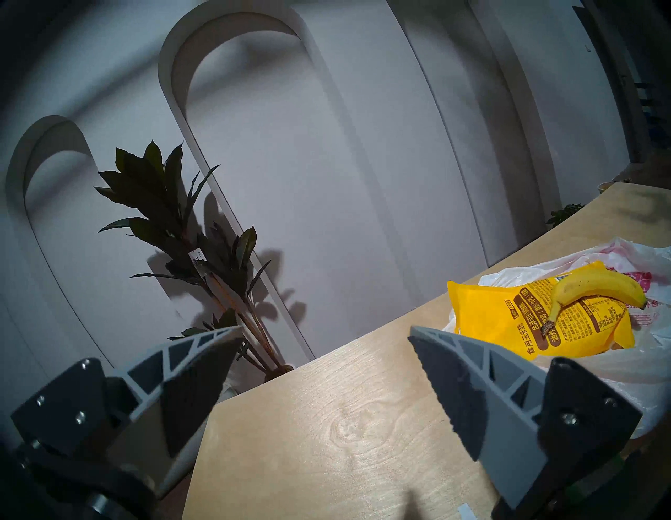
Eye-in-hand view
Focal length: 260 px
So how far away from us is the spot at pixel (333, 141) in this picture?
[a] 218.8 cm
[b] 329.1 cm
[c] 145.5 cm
c
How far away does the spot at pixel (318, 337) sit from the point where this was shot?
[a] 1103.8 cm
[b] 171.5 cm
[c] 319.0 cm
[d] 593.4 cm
b
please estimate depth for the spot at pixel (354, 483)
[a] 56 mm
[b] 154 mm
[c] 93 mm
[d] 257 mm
d
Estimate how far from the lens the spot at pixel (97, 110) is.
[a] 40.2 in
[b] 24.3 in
a
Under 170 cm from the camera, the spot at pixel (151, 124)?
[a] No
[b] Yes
b
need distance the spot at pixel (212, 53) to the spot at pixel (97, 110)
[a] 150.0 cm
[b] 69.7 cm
b
